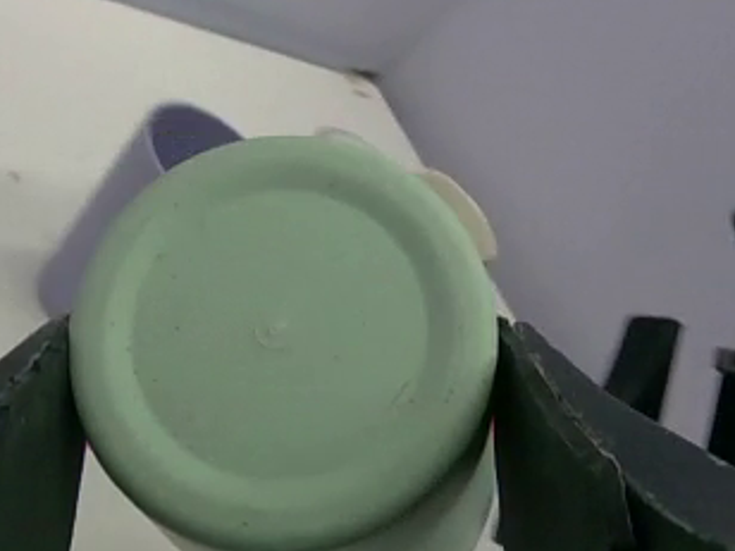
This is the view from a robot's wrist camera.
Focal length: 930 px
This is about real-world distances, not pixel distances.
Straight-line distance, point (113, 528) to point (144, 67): 0.395 m.
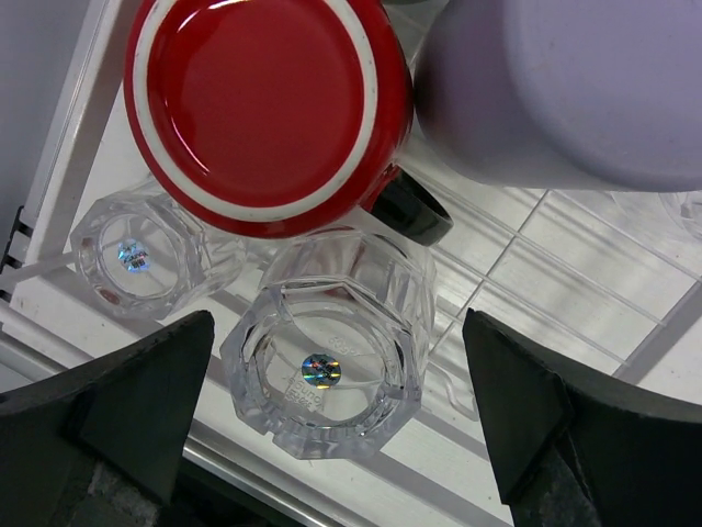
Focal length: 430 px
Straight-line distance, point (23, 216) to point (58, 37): 0.127 m.
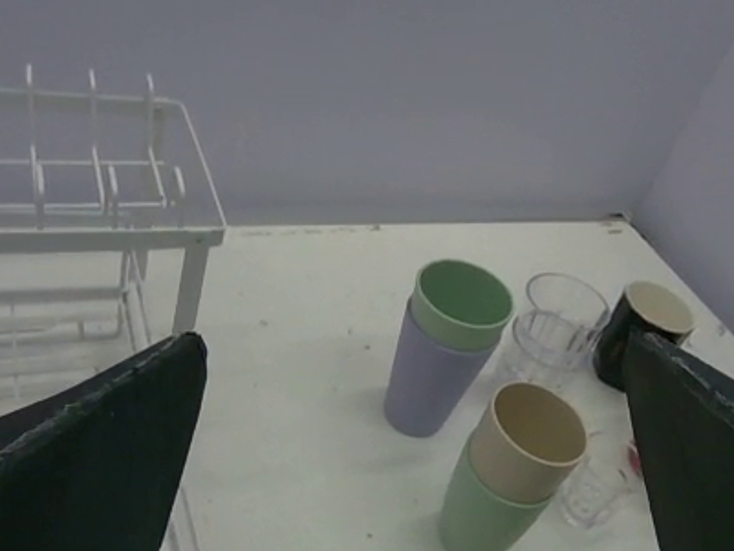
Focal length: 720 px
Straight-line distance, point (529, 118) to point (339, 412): 0.510 m.
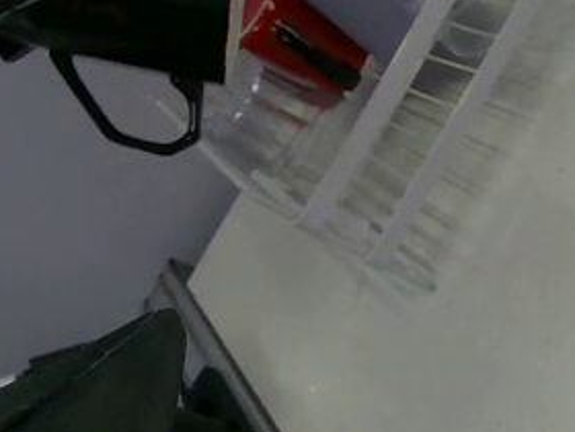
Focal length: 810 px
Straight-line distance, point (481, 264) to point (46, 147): 0.459 m.
